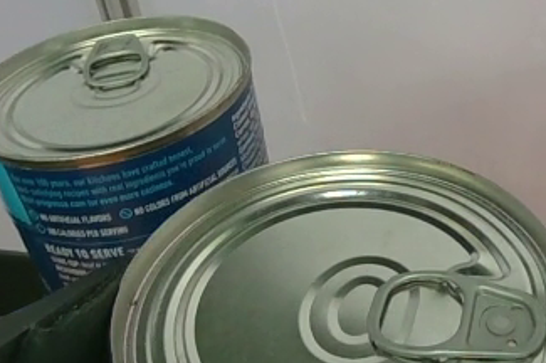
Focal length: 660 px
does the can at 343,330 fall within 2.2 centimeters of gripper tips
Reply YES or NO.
NO
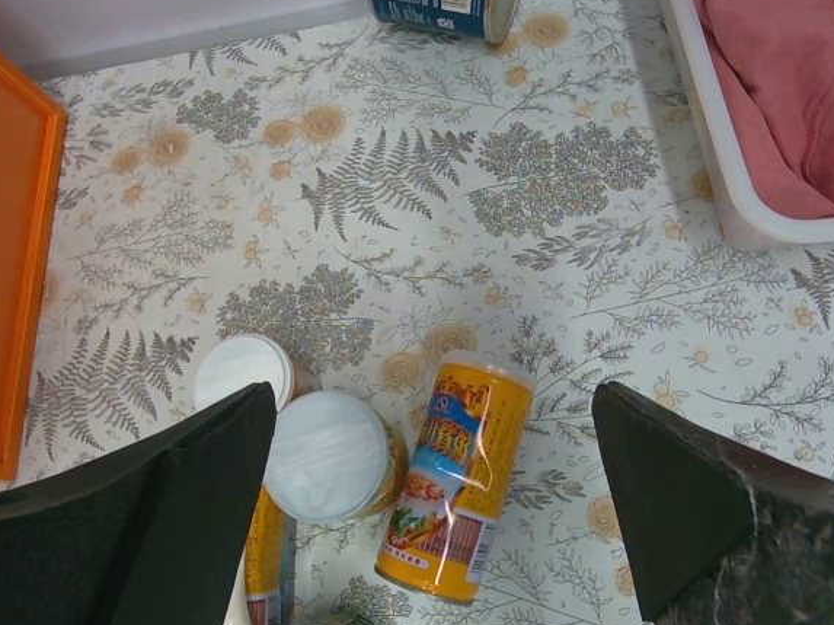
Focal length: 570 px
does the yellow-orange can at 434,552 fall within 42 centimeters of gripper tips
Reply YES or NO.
YES
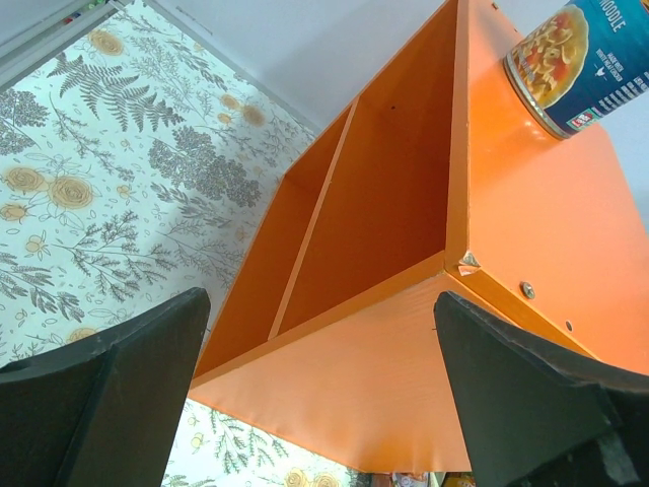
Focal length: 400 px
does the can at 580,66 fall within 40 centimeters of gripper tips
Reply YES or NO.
YES
